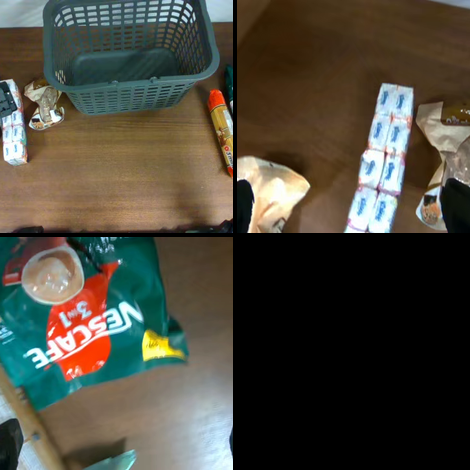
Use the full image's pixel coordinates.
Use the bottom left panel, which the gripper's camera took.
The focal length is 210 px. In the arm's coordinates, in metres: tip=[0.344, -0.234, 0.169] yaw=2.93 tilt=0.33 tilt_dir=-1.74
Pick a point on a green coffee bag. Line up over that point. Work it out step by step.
Green coffee bag: pixel (70, 314)
Going straight down, the gripper lands at: (129, 370)
Offset right in the image ≈ -0.056 m
Offset up in the image ≈ 0.062 m
Image right, in the arm's axes = (cos(yaw), sin(yaw)) = (cos(2.93), sin(2.93)) = (-0.978, 0.210)
Image up, in the arm's axes = (-sin(yaw), cos(yaw)) = (-0.210, -0.978)
Move = offset right × image right + offset up × image up = -0.056 × (-0.978, 0.210) + 0.062 × (-0.210, -0.978) = (0.042, -0.072) m
New position = tip + move = (0.344, -0.234) + (0.042, -0.072) = (0.386, -0.306) m
Length of the move = √(0.042² + (-0.072)²) = 0.083 m
Already lined up (within 0.02 m)? 0.083 ≥ 0.02, so no
